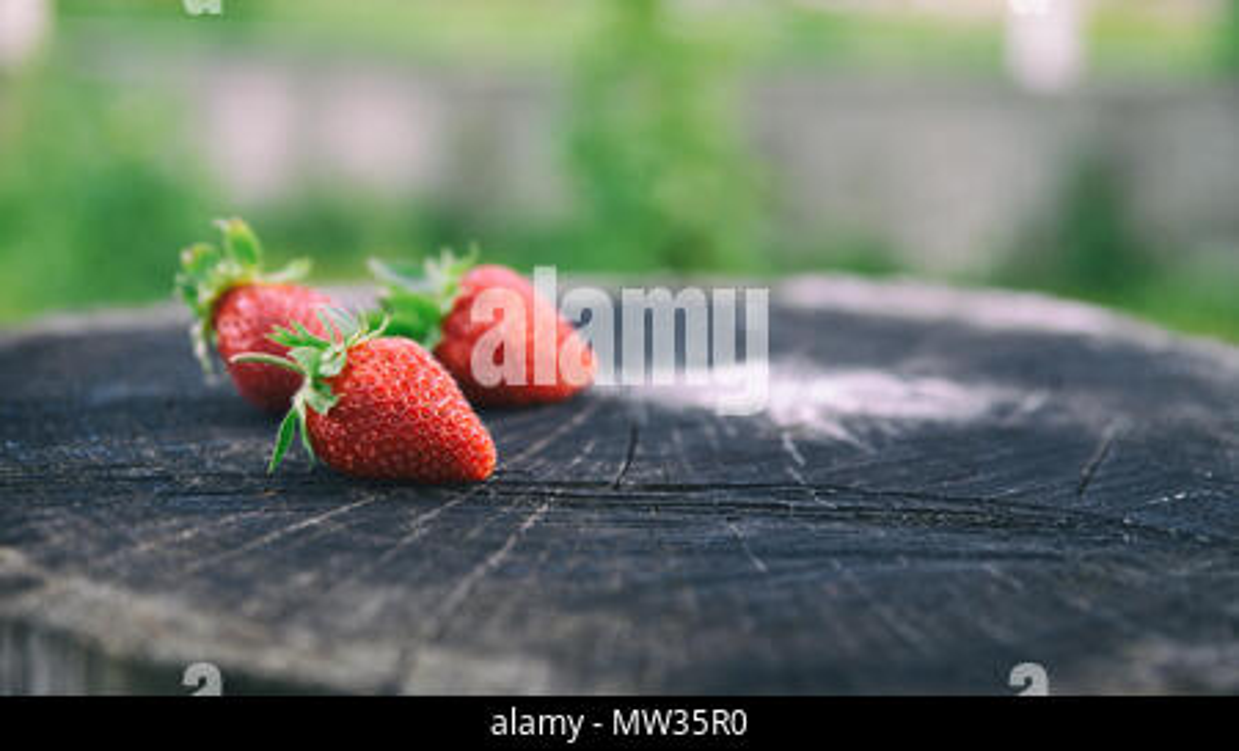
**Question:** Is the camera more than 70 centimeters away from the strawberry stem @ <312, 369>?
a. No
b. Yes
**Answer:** a

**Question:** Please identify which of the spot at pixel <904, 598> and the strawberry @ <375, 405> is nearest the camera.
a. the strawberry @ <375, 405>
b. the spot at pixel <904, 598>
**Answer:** b

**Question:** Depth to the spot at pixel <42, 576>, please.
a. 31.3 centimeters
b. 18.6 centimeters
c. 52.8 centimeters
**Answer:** a

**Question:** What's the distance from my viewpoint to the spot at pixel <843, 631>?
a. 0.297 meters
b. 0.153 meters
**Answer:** a

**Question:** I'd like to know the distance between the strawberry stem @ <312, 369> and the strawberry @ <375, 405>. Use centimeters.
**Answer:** 1.2 centimeters

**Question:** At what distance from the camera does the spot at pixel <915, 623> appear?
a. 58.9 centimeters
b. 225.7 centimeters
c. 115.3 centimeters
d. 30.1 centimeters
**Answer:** d

